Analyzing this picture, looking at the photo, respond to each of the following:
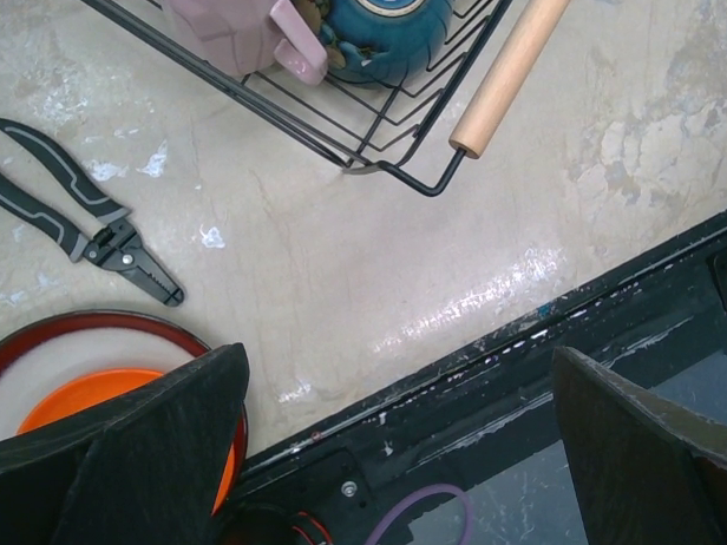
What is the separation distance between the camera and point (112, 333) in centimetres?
40.7

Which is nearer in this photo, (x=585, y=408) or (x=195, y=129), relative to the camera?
(x=585, y=408)

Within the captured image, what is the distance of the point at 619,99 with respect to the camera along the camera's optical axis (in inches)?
18.22

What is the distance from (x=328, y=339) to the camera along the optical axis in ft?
1.466

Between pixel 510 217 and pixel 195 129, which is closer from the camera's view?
pixel 195 129

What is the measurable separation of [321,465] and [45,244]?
0.279m

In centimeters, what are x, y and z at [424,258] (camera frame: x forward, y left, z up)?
(45.2, -5.5, 1.2)

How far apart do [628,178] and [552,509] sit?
340mm

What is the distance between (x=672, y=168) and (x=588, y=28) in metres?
0.162

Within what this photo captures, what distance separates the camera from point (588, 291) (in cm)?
48.0

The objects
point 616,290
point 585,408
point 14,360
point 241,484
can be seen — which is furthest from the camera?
point 616,290

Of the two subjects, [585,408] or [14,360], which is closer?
[585,408]

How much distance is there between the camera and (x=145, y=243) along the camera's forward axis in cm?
41.4

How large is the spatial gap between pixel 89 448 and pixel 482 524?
48.3 centimetres

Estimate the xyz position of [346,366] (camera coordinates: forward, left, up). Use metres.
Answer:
(0.452, 0.014, -0.082)

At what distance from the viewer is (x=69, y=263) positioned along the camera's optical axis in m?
0.407

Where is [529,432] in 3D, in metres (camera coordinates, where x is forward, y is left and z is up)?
(0.480, -0.162, -0.156)

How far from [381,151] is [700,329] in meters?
0.383

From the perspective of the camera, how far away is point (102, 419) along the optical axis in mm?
95

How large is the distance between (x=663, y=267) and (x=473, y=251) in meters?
0.210

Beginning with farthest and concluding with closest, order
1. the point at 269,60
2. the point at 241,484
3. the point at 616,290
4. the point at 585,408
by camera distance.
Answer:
the point at 616,290, the point at 241,484, the point at 269,60, the point at 585,408

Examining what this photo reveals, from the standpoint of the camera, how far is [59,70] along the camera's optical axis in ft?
1.285

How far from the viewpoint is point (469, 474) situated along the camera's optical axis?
475 mm
